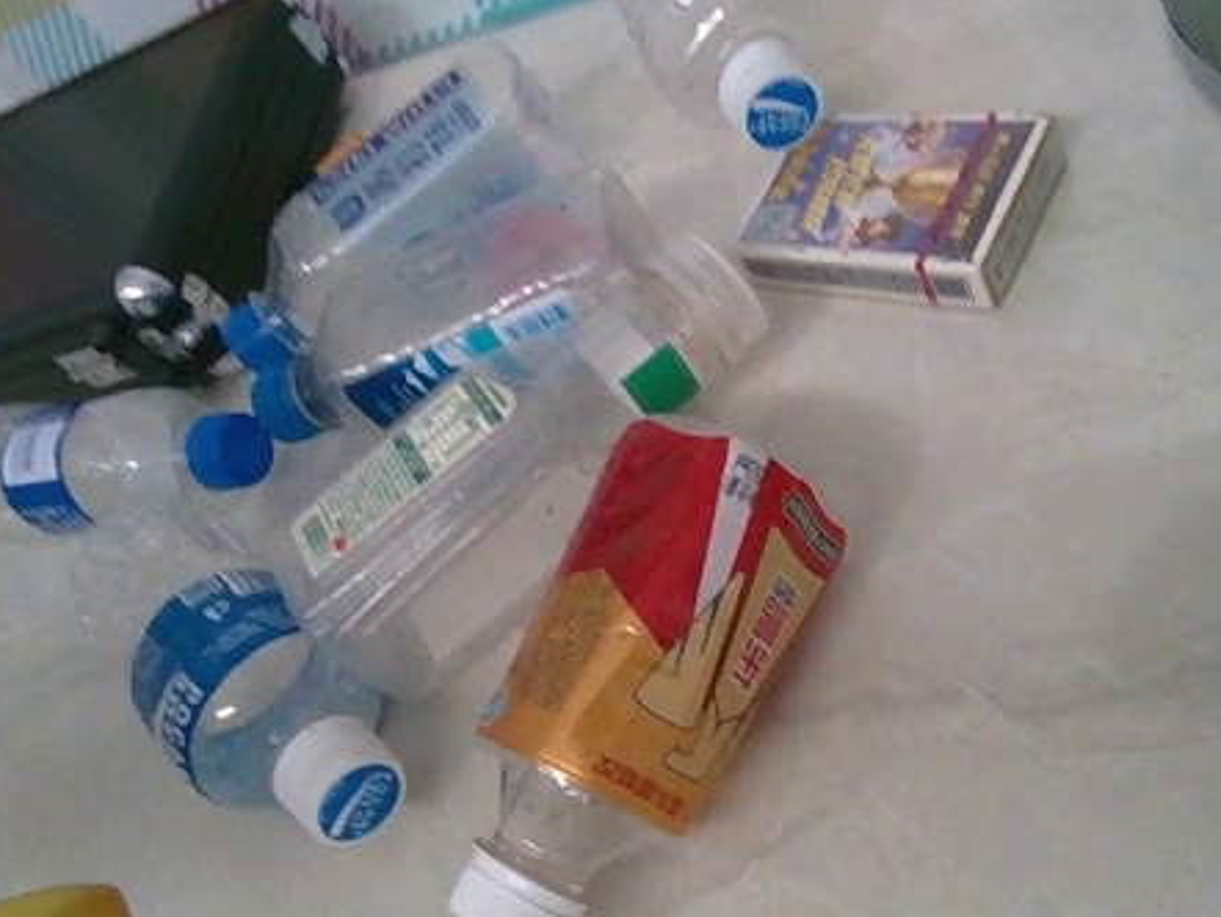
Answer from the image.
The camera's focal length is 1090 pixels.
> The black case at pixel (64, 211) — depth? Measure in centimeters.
Around 51.0 centimeters
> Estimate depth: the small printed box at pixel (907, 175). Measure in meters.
Around 0.332 meters
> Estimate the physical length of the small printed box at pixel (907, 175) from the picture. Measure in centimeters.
Around 9.3 centimeters
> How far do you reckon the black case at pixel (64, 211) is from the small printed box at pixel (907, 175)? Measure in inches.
Around 15.8 inches
